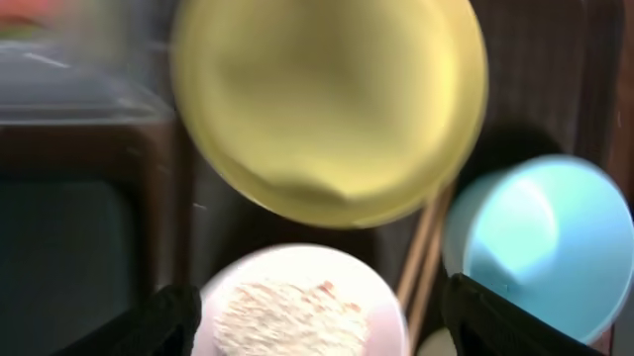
Q1. Estimate the distance between the fingertips and the blue bowl near [540, 228].
a) 4 in
b) 9 in
A1. b

